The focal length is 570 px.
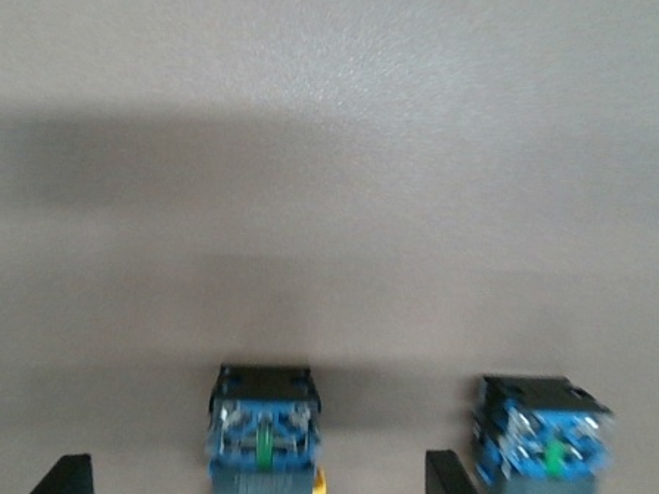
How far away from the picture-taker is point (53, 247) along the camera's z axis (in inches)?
7.07

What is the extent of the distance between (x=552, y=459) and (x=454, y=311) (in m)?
0.056

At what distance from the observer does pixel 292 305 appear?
193mm

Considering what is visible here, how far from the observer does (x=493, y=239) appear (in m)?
0.196

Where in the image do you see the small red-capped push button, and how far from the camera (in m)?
(260, 488), 0.175 m

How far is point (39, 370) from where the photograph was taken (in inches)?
7.40

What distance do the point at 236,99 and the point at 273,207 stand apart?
0.036 metres

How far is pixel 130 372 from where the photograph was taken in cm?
19.2

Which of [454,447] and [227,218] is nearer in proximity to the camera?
[227,218]

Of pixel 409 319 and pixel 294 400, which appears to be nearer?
pixel 294 400

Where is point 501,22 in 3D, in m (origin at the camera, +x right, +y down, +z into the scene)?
(0.053, -0.070, 0.181)

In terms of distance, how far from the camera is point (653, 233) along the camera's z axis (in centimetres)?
20.3

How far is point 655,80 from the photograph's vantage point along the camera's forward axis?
7.51 inches

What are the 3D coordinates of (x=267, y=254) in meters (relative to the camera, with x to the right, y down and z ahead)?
(-0.021, 0.002, 0.188)

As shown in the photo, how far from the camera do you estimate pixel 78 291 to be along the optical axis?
184 mm

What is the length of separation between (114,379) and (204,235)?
60 mm

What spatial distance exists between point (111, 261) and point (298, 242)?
0.202 feet

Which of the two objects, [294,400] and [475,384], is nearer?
[294,400]
